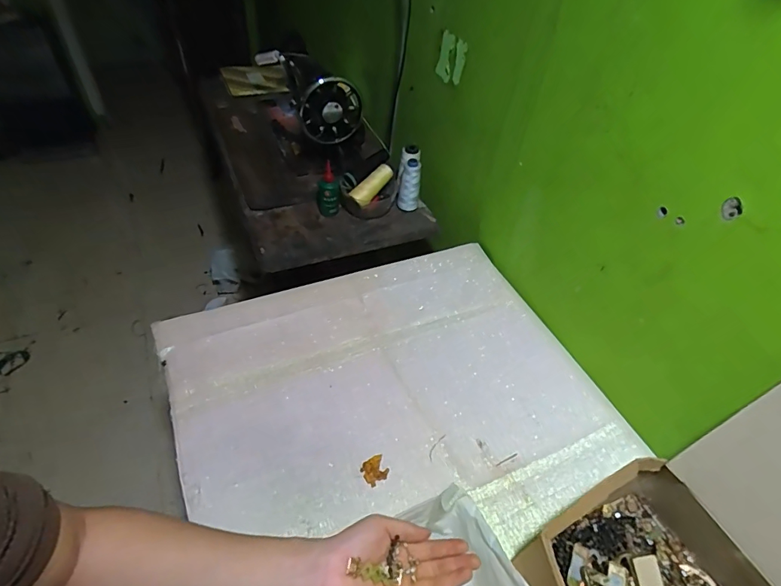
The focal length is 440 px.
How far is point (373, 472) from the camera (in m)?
0.583
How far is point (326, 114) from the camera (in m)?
0.918
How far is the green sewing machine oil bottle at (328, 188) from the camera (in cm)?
92.3
